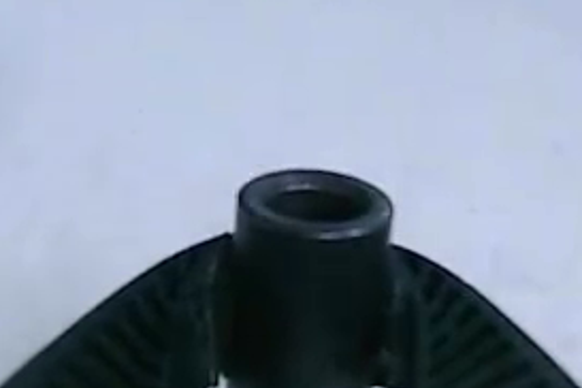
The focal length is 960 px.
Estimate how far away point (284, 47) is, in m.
0.35
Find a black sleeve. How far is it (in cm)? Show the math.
Location: (312, 348)
Edge pixels: (214, 317), (389, 344)
Apparent size = √((389 − 214)² + (344 − 317)²) = 177 px
True size ≈ 2.2 cm
Distance from the camera = focal length × true size / apparent size = 960 × 2.2 / 177 = 11.9 cm
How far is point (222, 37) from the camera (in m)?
0.35
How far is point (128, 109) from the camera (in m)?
0.32
